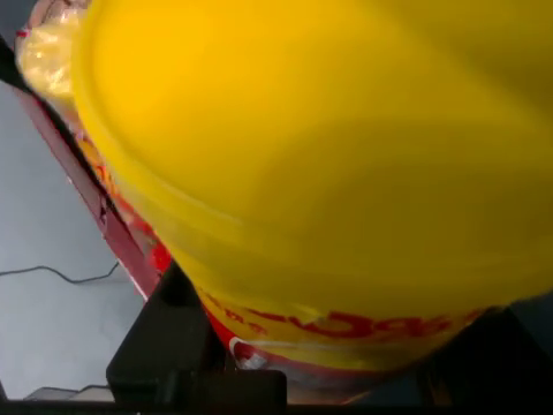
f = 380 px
<question>Measure the straight-line distance from the surface at (x=99, y=348) to the surface at (x=29, y=197). Use metres. Round it. Just the number.</question>
<answer>0.7</answer>
<question>what is the distance from camera to the surface at (x=29, y=197) minus the distance to the surface at (x=99, y=348)
Use metres. Round it. Just the number.</question>
<answer>0.3</answer>
<question>How far away does the surface at (x=83, y=291) sit from the point where this was shot? Use metres. Round it. Just the number.</question>
<answer>1.3</answer>
